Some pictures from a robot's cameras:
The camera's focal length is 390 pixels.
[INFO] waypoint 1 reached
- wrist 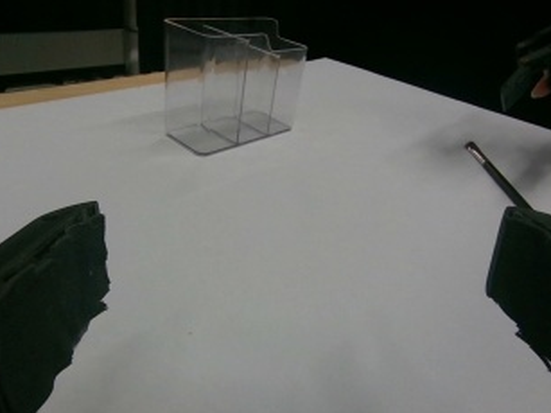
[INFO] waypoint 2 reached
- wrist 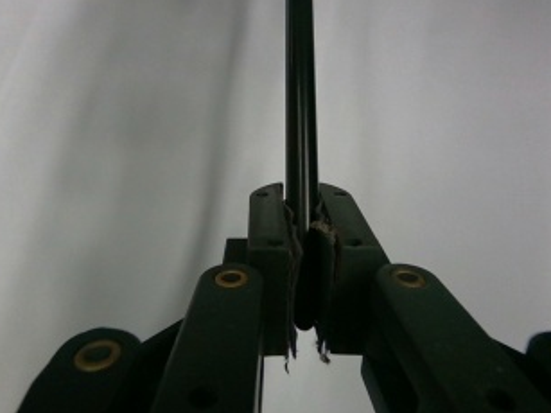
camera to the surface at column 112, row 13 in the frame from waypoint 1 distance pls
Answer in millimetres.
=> Seen from the camera, the surface at column 112, row 13 in the frame from waypoint 1 lies at a depth of 2035 mm.
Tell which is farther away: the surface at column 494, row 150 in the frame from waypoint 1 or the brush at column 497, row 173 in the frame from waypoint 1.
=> Of the surface at column 494, row 150 in the frame from waypoint 1 and the brush at column 497, row 173 in the frame from waypoint 1, the more remote from the camera is the surface at column 494, row 150 in the frame from waypoint 1.
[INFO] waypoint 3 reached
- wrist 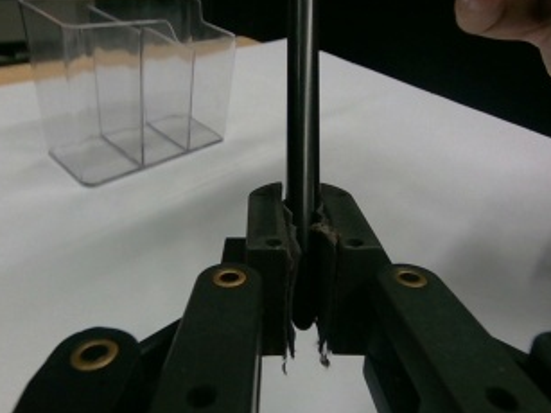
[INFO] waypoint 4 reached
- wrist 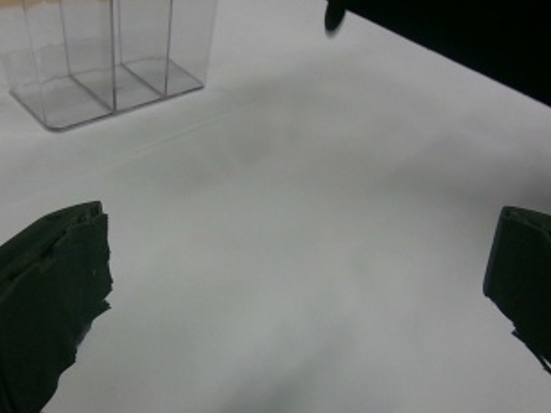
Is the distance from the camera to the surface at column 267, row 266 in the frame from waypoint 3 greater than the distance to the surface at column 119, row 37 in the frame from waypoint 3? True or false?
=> False
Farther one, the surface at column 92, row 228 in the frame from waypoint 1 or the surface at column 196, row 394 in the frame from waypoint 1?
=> Of the pair the surface at column 92, row 228 in the frame from waypoint 1 and the surface at column 196, row 394 in the frame from waypoint 1, the one farther out is the surface at column 196, row 394 in the frame from waypoint 1.
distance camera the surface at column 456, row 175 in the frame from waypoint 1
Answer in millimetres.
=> Measured from the camera, the surface at column 456, row 175 in the frame from waypoint 1 is 393 mm away.
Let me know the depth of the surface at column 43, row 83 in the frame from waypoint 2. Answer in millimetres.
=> In camera coordinates, the surface at column 43, row 83 in the frame from waypoint 2 has a depth of 180 mm.
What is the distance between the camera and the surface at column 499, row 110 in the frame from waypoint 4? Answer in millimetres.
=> The surface at column 499, row 110 in the frame from waypoint 4 lies at roughly 423 mm from the camera.
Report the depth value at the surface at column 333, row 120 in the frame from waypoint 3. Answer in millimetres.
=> The estimated depth of the surface at column 333, row 120 in the frame from waypoint 3 from the camera is 406 mm.
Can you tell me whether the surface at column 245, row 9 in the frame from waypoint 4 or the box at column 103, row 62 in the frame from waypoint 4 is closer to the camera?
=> In the comparison between the surface at column 245, row 9 in the frame from waypoint 4 and the box at column 103, row 62 in the frame from waypoint 4, the closer to the camera is the box at column 103, row 62 in the frame from waypoint 4.
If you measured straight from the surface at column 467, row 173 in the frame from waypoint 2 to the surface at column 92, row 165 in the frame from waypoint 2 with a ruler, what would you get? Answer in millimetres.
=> The real-world distance between the surface at column 467, row 173 in the frame from waypoint 2 and the surface at column 92, row 165 in the frame from waypoint 2 is approximately 170 mm.
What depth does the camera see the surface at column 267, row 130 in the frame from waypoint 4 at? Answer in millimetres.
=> Along the camera's viewing axis, the surface at column 267, row 130 in the frame from waypoint 4 is 288 mm out.
